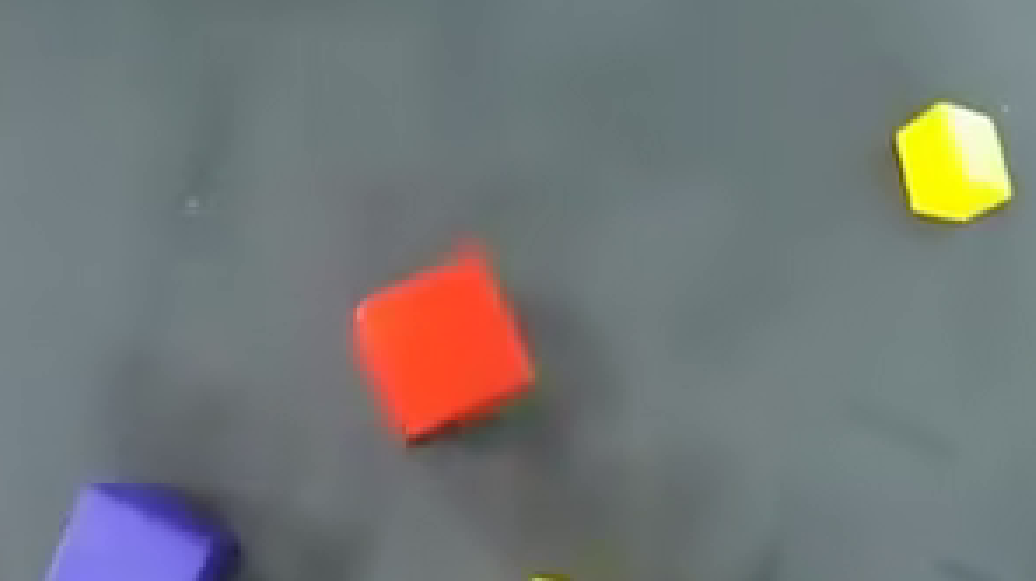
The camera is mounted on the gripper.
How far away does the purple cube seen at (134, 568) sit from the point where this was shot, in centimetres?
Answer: It's 14.4cm away.
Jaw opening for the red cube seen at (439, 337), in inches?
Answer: It's about 1.3in across.
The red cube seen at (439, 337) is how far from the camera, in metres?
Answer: About 0.156m.
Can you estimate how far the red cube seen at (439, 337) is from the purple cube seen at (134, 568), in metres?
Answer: Roughly 0.081m in a straight line.
